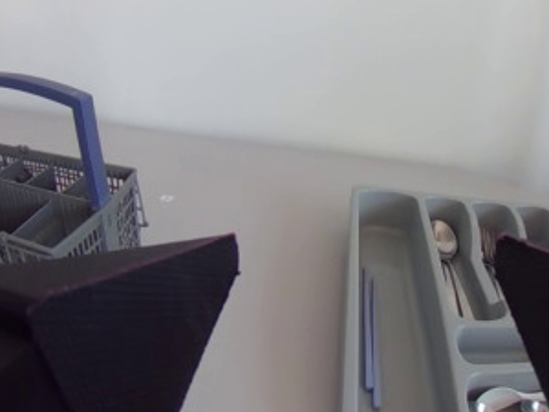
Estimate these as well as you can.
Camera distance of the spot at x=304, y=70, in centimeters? 74.9 cm
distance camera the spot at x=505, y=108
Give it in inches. 27.9 in
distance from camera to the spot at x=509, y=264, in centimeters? 9.7 cm
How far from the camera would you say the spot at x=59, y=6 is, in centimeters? 77.5 cm
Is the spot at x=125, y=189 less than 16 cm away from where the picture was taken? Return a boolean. False
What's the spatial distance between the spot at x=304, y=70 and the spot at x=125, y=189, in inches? 19.4 in
